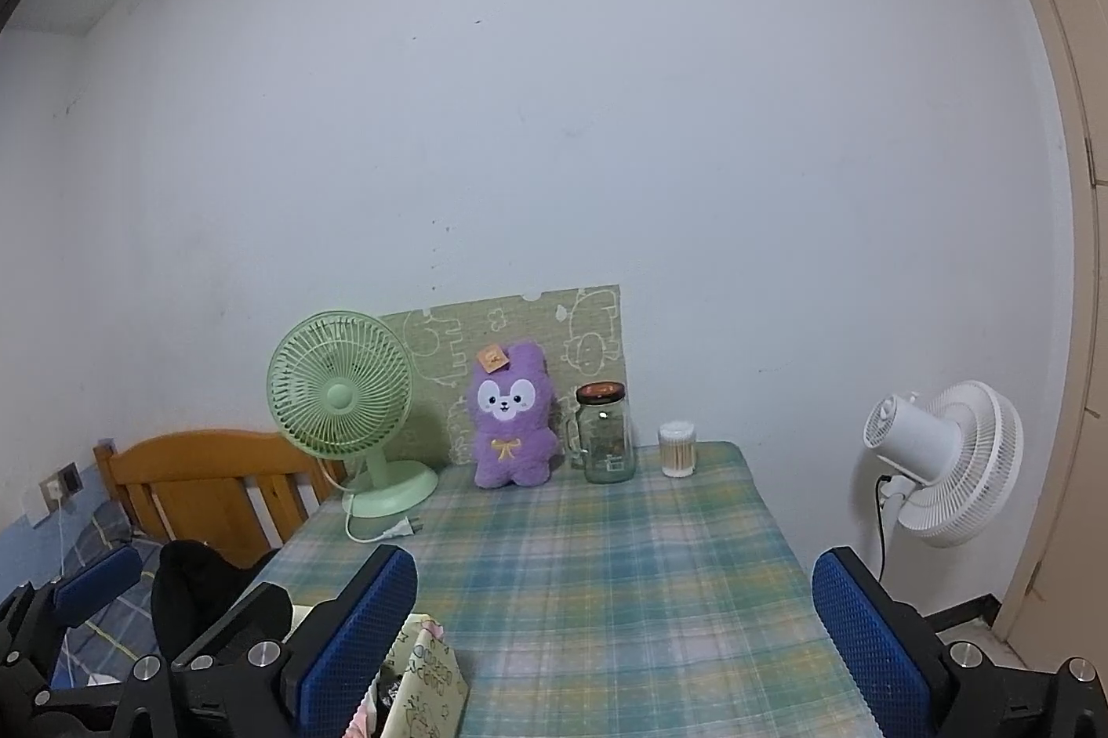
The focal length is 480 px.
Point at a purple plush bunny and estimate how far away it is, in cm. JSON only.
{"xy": [510, 402], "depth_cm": 71.7}
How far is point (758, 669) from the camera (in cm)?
36.4
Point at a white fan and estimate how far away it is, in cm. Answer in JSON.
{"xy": [954, 448], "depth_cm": 62.8}
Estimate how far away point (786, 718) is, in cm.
30.9
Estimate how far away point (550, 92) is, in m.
0.63
